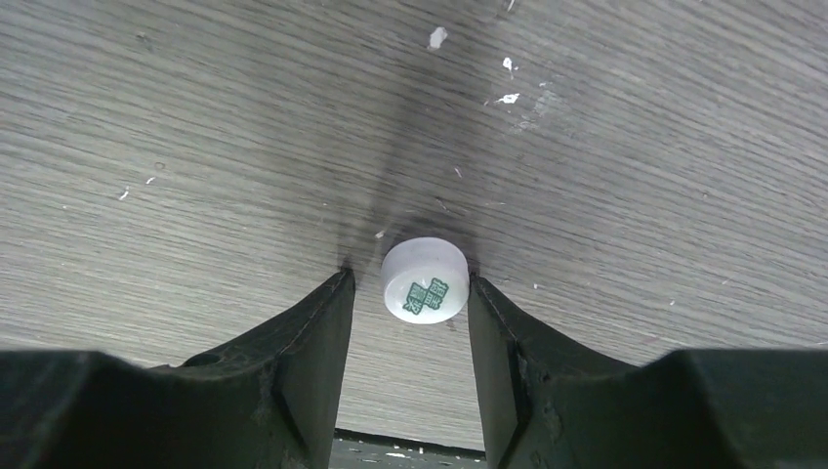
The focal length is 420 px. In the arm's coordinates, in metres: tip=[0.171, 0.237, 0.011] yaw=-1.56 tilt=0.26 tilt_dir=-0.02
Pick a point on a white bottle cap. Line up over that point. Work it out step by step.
White bottle cap: pixel (424, 264)
Where the gripper would land: (407, 283)
Gap right in the picture: about 0.005 m
Gap up in the picture: about 0.016 m
Picture right, in the arm's axes = (cos(yaw), sin(yaw)) = (cos(-1.56), sin(-1.56)) = (0.011, -1.000)
Picture up, in the arm's axes = (-sin(yaw), cos(yaw)) = (1.000, 0.011)
Move = gap right * picture right + gap up * picture up = 0.005 * (0.011, -1.000) + 0.016 * (1.000, 0.011) = (0.016, -0.005) m
New position = tip + move = (0.171, 0.237) + (0.016, -0.005) = (0.187, 0.232) m
Length of the move = sqrt(0.016^2 + (-0.005)^2) = 0.017 m
Lined up before moving (within 0.02 m)? 0.017 < 0.02, so yes
